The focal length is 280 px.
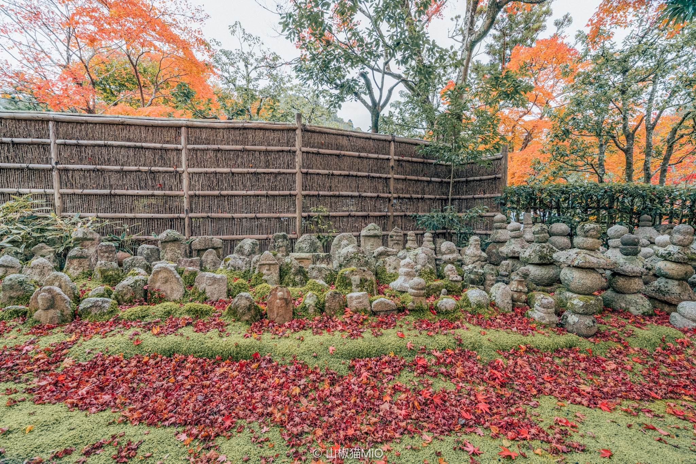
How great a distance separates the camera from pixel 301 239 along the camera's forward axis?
5.42m

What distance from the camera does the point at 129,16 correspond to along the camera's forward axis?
28.3 feet

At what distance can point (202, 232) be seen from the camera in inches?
228

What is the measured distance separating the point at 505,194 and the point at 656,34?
4.75 metres

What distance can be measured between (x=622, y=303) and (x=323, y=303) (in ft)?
12.6

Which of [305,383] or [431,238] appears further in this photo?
[431,238]

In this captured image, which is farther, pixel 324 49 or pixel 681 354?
pixel 324 49

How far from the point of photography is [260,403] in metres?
2.08

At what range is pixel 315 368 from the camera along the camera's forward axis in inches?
97.0

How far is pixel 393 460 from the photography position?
5.57 feet

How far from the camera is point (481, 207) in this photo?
22.2ft

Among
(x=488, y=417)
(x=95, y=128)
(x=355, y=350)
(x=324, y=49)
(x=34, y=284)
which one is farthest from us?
(x=324, y=49)

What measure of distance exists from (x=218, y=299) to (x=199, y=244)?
1.86 metres

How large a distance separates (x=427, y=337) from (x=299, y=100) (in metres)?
13.6

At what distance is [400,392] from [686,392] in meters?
2.38

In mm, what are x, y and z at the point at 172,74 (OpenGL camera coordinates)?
(-6894, 6212, -10953)

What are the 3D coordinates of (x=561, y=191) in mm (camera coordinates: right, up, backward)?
(4245, 800, -5531)

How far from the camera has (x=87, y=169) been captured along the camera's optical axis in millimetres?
5309

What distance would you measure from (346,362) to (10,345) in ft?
10.1

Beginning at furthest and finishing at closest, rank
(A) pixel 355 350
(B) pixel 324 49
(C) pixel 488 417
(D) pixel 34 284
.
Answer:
1. (B) pixel 324 49
2. (D) pixel 34 284
3. (A) pixel 355 350
4. (C) pixel 488 417

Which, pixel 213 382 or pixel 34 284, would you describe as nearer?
pixel 213 382

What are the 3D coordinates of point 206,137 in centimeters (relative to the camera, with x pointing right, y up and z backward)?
(-289, 194, -569)

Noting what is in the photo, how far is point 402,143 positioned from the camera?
7.22 m
